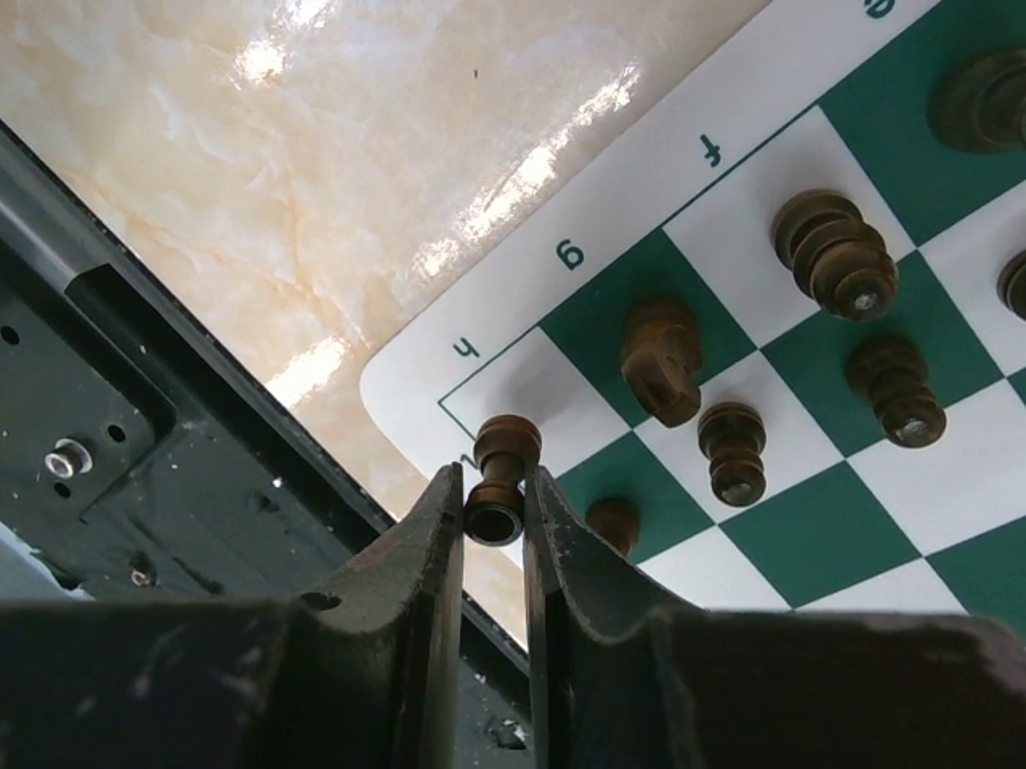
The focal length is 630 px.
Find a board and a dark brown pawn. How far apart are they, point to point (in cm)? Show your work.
Board: pixel (813, 100), depth ≈ 12.0 cm
Dark brown pawn: pixel (731, 433), depth ≈ 14.6 cm
Difference in the image plane ≈ 6.7 cm
Depth difference = 14.6 - 12.0 = 2.6 cm
Distance = √(difference in the image plane² + depth difference²) = √(6.7² + 2.6²) = 7.2 cm
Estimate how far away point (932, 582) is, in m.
0.16
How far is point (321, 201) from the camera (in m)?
0.15
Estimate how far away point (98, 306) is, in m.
0.18
